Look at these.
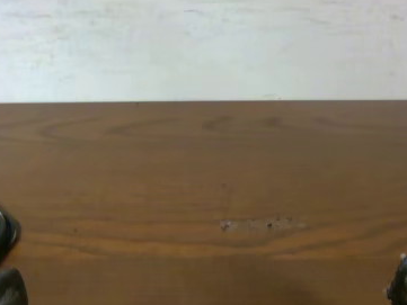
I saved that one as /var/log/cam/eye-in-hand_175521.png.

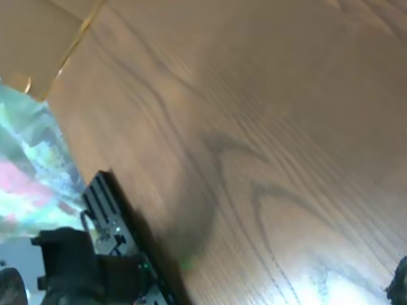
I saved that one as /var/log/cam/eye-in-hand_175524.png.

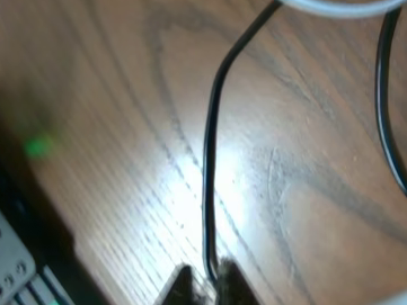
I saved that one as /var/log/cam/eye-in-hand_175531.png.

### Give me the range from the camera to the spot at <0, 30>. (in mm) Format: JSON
{"result_mm": 263}

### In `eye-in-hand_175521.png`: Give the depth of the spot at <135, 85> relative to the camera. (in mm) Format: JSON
{"result_mm": 609}

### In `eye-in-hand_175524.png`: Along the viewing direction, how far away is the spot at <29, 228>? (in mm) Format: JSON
{"result_mm": 1108}

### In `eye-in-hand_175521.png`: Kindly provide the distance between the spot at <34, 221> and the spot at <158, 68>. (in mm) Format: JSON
{"result_mm": 329}

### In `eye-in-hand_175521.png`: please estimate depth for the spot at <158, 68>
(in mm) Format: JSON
{"result_mm": 595}

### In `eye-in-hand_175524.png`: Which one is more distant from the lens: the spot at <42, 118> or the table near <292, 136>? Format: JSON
{"result": "spot at <42, 118>"}

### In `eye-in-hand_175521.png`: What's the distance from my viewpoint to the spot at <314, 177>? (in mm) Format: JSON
{"result_mm": 422}

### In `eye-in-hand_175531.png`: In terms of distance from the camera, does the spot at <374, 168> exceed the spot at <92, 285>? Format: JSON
{"result": false}

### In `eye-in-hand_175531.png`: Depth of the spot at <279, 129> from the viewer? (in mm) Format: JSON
{"result_mm": 194}

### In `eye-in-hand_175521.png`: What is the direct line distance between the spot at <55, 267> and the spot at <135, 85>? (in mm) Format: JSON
{"result_mm": 371}

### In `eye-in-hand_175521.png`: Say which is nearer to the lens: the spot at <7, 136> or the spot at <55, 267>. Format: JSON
{"result": "spot at <55, 267>"}

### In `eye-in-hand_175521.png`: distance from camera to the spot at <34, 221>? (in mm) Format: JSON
{"result_mm": 353}

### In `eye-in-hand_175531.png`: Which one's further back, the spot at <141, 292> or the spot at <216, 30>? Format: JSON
{"result": "spot at <141, 292>"}

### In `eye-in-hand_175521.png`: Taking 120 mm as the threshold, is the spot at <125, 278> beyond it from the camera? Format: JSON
{"result": true}

